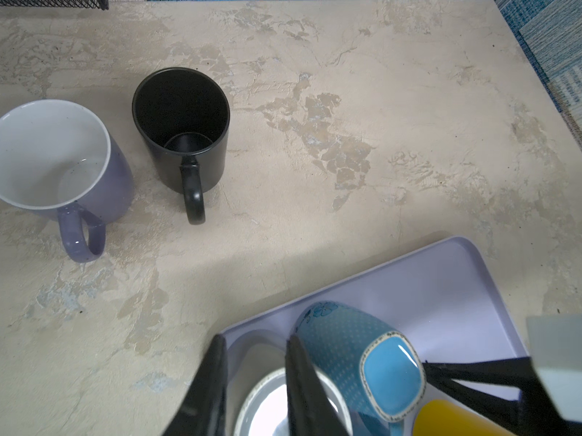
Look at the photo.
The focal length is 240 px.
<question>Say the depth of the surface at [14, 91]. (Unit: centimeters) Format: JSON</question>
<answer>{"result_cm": 24}</answer>
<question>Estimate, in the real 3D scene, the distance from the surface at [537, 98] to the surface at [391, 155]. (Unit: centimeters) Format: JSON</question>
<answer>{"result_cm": 38}</answer>
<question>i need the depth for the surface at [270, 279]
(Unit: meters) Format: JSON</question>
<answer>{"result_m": 0.28}</answer>
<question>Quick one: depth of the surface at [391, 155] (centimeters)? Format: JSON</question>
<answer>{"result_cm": 38}</answer>
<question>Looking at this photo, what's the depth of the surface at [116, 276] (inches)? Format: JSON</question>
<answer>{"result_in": 9}</answer>
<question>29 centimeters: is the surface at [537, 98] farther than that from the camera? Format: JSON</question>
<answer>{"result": true}</answer>
